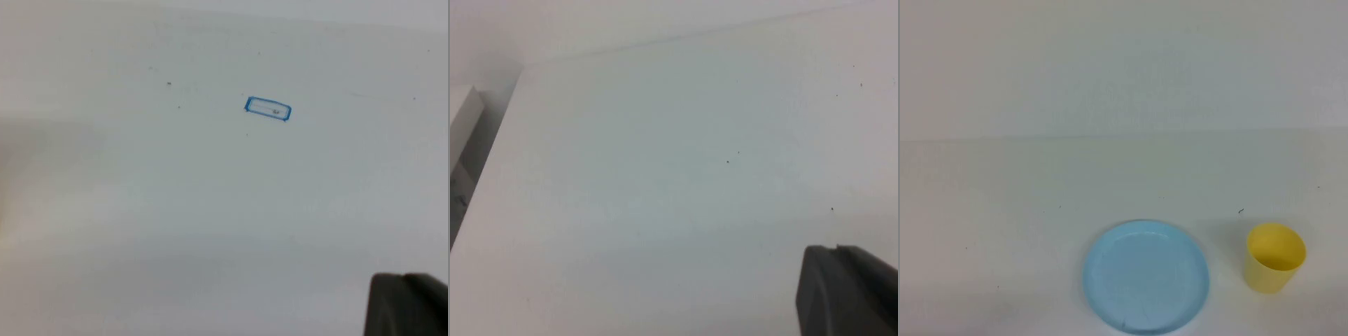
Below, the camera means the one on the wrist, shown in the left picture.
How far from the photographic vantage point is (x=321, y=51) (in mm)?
510

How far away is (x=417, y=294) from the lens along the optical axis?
10.1 cm

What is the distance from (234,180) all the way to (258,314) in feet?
0.347

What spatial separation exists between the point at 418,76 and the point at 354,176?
0.180 meters

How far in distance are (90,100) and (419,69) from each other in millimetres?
329

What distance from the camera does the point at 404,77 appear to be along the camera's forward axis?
0.493m

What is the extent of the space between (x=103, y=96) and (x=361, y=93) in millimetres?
233

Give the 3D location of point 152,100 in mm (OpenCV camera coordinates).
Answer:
(-60, -56, 410)

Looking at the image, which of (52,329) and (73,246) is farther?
(73,246)

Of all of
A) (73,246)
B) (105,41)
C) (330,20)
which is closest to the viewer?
(73,246)

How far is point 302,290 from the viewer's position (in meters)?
0.294

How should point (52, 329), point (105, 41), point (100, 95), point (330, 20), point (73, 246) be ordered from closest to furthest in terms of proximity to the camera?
point (52, 329)
point (73, 246)
point (100, 95)
point (105, 41)
point (330, 20)

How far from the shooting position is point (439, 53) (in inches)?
21.26

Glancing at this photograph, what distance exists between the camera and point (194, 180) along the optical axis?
348 mm

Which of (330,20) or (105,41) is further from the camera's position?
(330,20)

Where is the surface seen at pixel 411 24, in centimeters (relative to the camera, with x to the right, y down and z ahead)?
(21.3, -16.3, 57.6)

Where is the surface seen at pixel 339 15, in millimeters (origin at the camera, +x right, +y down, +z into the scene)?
(128, -171, 560)

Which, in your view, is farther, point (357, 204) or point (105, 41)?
point (105, 41)

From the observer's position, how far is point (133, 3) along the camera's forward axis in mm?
529

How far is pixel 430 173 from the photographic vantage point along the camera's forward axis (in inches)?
15.38

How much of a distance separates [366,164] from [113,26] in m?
0.281

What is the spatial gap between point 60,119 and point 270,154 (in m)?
0.165

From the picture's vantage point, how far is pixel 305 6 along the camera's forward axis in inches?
21.65
